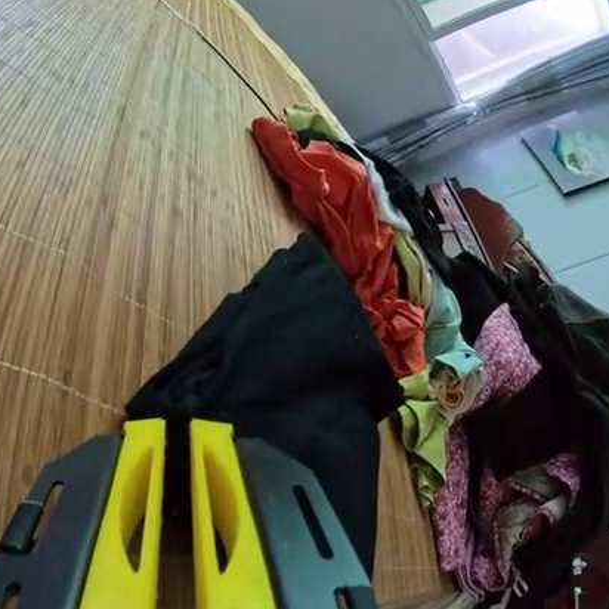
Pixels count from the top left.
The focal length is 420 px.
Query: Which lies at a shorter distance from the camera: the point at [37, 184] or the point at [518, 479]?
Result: The point at [37, 184].
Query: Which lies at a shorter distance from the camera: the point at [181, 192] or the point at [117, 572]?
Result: The point at [117, 572].
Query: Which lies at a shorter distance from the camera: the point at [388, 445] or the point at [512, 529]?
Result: The point at [388, 445].
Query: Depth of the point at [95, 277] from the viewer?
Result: 21.3 cm.
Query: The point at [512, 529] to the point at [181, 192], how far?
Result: 89.5 cm.
